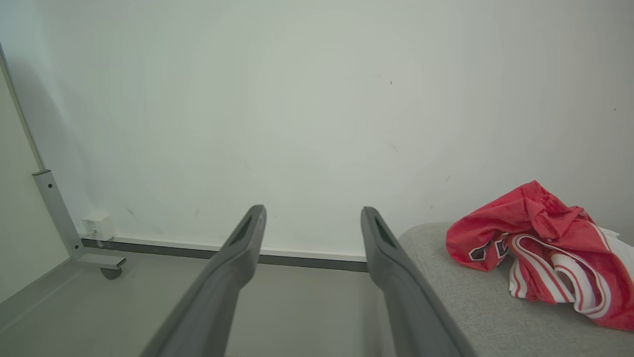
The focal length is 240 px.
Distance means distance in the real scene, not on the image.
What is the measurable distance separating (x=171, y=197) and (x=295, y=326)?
58.0cm

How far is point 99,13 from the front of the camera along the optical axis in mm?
607

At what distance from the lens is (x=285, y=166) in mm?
716

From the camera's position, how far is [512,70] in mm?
538

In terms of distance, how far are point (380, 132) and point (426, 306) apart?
0.627m

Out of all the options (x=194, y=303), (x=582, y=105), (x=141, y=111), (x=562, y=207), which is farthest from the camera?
(x=141, y=111)

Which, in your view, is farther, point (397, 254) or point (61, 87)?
point (61, 87)

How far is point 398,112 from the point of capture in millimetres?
614

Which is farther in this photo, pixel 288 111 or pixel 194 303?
pixel 288 111

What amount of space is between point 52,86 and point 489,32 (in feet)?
4.024

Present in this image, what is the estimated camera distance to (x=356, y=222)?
75.8 centimetres

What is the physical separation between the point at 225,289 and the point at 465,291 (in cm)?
34.1

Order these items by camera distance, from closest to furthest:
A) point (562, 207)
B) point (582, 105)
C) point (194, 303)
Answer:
point (194, 303)
point (562, 207)
point (582, 105)

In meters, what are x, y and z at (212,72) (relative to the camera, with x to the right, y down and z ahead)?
(-0.275, -0.335, 0.636)

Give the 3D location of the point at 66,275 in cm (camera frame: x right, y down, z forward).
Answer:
(-84.0, 26.0, 77.7)

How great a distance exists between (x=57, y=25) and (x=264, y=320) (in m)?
1.021

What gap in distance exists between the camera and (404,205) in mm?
715

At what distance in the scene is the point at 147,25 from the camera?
60.6 cm

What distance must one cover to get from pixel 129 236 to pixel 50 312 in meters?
0.315

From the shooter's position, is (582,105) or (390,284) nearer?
(390,284)

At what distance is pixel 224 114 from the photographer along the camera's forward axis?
676 mm

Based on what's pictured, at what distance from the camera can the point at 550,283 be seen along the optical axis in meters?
0.248

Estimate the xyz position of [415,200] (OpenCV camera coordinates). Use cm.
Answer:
(29.1, 0.4, 70.4)
